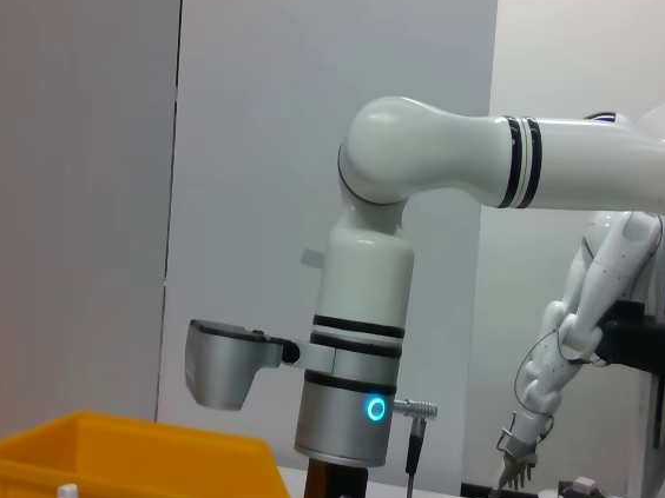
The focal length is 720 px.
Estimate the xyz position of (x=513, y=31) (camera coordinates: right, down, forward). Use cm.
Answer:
(62.5, -75.7, 253.1)

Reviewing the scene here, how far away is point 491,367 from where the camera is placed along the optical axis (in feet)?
8.711

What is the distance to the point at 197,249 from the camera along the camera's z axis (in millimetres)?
939

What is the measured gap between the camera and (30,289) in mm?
668

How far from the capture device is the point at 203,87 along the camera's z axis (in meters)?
0.927

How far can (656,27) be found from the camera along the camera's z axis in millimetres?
2451

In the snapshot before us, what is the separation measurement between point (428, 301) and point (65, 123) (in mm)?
463

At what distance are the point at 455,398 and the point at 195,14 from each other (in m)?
0.587

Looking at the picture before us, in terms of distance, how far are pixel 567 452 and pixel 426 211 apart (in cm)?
200.4

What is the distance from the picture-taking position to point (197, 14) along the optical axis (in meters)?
0.924

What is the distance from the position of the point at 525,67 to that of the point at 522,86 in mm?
64

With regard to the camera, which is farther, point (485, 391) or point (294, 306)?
point (485, 391)

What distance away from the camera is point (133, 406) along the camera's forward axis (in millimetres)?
892

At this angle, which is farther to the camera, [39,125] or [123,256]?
[123,256]

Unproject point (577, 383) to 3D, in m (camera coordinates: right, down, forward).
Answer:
(0.862, 0.476, 2.581)

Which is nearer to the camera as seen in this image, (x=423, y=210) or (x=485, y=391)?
(x=423, y=210)

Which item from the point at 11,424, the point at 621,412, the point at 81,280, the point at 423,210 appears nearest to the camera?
the point at 11,424

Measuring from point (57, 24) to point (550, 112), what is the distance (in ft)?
6.978

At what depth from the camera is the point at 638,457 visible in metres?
1.991

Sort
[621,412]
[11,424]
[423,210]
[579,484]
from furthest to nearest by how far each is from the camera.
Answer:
[621,412]
[579,484]
[423,210]
[11,424]

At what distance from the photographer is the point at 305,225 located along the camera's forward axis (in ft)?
2.988

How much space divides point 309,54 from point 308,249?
9.60 inches

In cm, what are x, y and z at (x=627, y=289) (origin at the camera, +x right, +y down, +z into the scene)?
(76.8, 10.5, 191.0)
